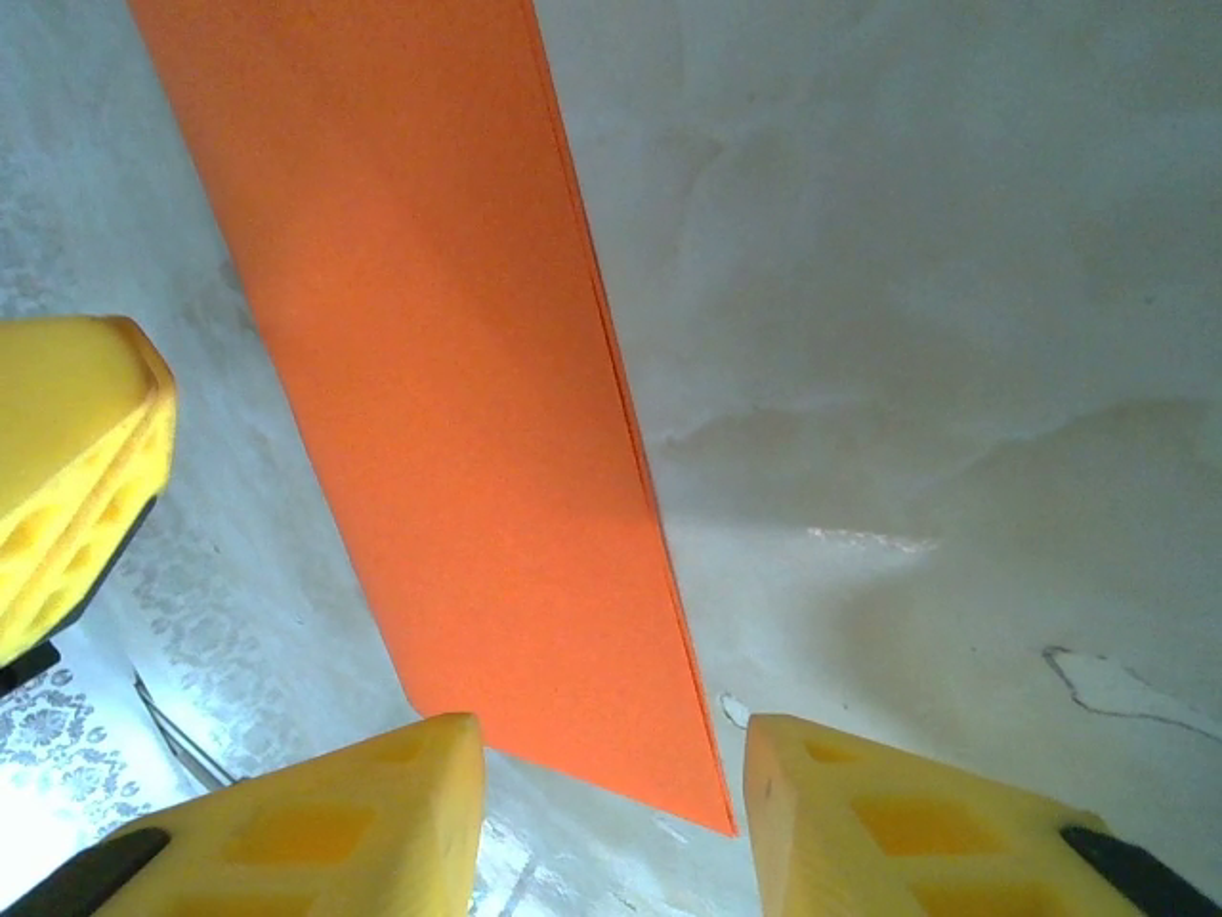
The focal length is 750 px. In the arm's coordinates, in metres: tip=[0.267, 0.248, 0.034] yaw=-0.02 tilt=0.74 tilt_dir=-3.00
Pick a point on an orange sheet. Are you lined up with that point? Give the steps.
Orange sheet: pixel (375, 142)
Where the gripper would land, going straight down: (730, 640)
Error right in the image ≈ -0.068 m
Error up in the image ≈ 0.061 m
Image right, in the arm's axes = (cos(yaw), sin(yaw)) = (cos(-0.02), sin(-0.02)) = (1.000, -0.020)
Image up, in the arm's axes = (-sin(yaw), cos(yaw)) = (0.020, 1.000)
Move = error right × image right + error up × image up = -0.068 × (1.000, -0.020) + 0.061 × (0.020, 1.000) = (-0.067, 0.062) m
New position = tip + move = (0.267, 0.248) + (-0.067, 0.062) = (0.200, 0.310) m
Distance to move = √((-0.067)² + 0.062²) = 0.091 m
Lined up (within 0.02 m)? 0.091 ≥ 0.02, so no
